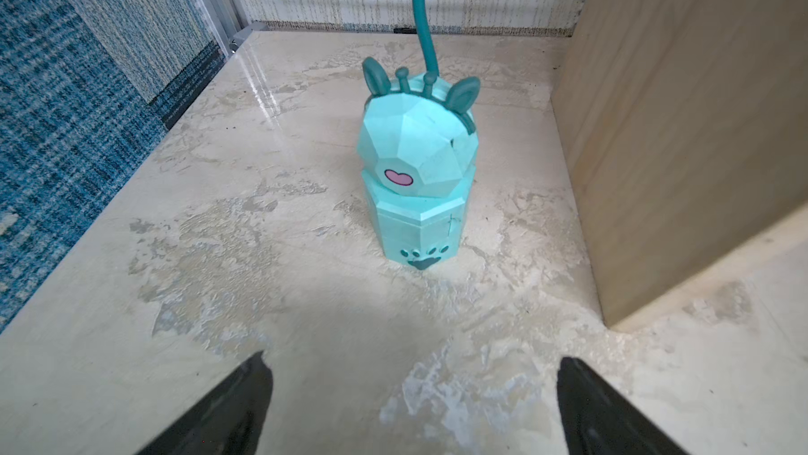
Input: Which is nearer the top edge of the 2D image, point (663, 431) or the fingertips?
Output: The fingertips.
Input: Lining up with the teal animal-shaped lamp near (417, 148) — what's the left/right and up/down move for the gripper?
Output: Right: 0.000 m; up: 0.050 m.
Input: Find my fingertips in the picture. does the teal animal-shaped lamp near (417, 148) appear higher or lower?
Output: Higher.
